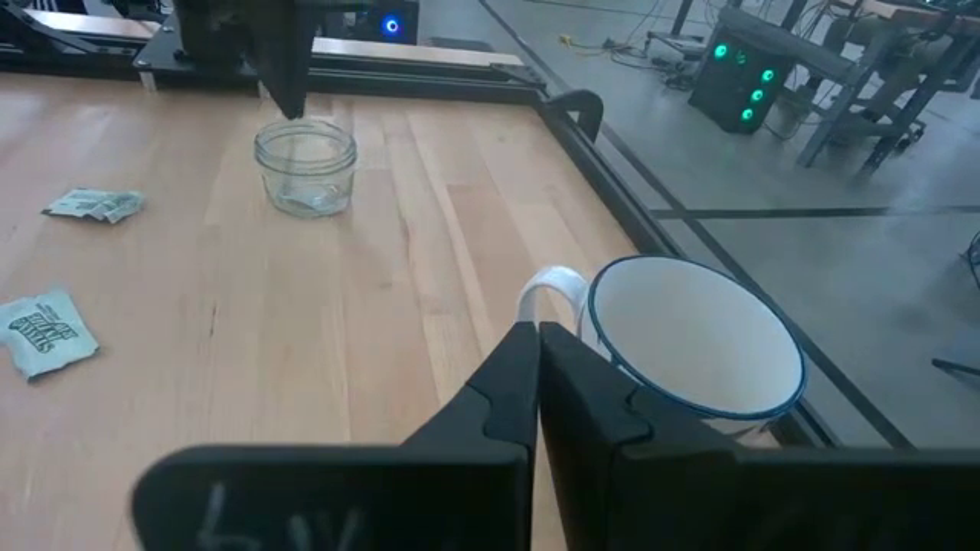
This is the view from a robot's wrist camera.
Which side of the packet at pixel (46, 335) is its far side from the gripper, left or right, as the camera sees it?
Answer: Left.
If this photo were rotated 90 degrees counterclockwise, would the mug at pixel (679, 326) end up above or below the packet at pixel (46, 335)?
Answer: Above.
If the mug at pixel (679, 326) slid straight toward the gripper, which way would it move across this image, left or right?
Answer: Left.
